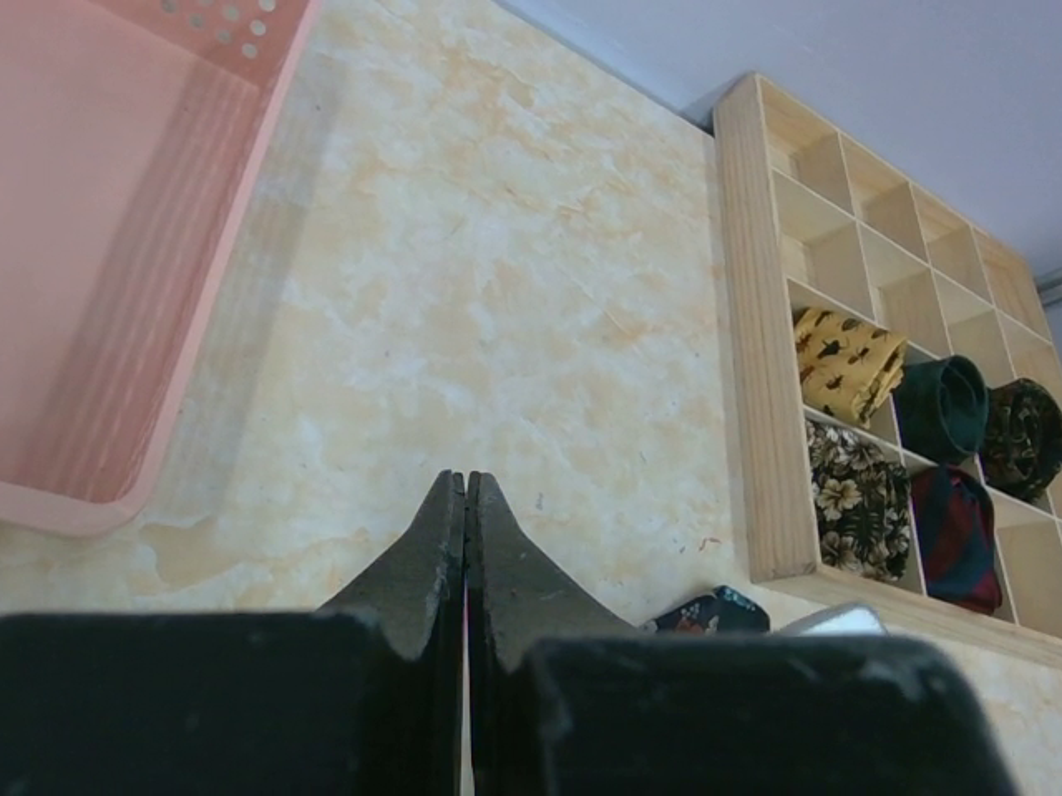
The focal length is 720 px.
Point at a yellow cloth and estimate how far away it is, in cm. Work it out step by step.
Location: (848, 349)
Edges: (796, 351), (897, 385)
Apparent size = sqrt((897 - 796)**2 + (385 - 351)**2) = 107 px
Physical size ~ 7.4 cm
Distance = focal length * physical size / apparent size = 720 * 7.4 / 107 = 49.8 cm
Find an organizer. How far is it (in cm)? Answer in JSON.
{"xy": [848, 241], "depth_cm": 61.9}
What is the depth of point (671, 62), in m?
0.628
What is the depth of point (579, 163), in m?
0.534
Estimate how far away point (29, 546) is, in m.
0.273
